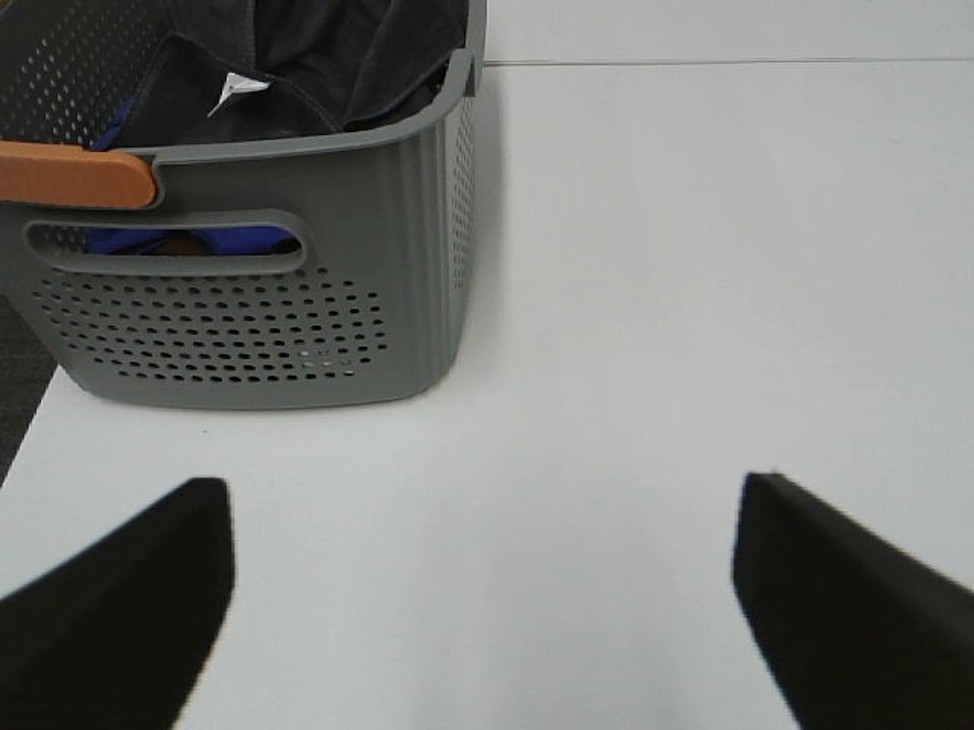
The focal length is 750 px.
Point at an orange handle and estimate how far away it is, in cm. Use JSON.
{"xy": [76, 174], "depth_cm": 29.1}
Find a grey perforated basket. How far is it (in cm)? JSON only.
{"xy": [261, 326], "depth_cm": 37.7}
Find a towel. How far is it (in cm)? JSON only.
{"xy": [327, 63], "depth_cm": 55.1}
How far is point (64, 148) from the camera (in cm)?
29.3
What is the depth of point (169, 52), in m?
0.443
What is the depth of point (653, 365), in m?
0.464
